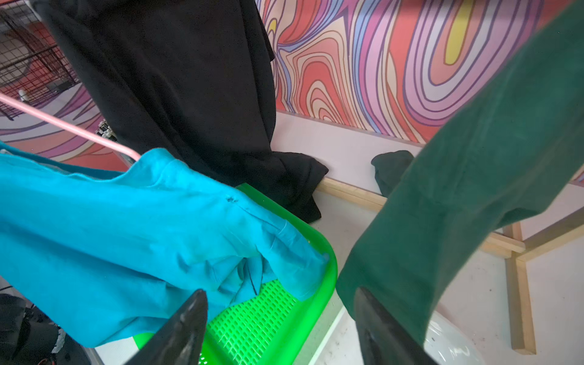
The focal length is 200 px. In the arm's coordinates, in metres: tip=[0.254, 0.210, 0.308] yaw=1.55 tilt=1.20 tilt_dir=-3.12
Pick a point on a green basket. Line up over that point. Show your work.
Green basket: at (258, 332)
Going straight down, the gripper lands at: (303, 349)
Offset right in the image ≈ -0.068 m
Offset up in the image ≈ 0.023 m
Image right, in the arm's axes = (cos(yaw), sin(yaw)) = (cos(1.55), sin(1.55)) = (0.021, 1.000)
Image up, in the arm's axes = (-sin(yaw), cos(yaw)) = (-1.000, 0.021)
Move = offset right × image right + offset up × image up = -0.068 × (0.021, 1.000) + 0.023 × (-1.000, 0.021) = (-0.024, -0.068) m
Target = tip + move = (0.254, 0.210) + (-0.024, -0.068) = (0.230, 0.142) m
Length of the move = √((-0.024)² + (-0.068)²) = 0.072 m
Lined up to begin with (within 0.02 m)? 0.072 ≥ 0.02, so no
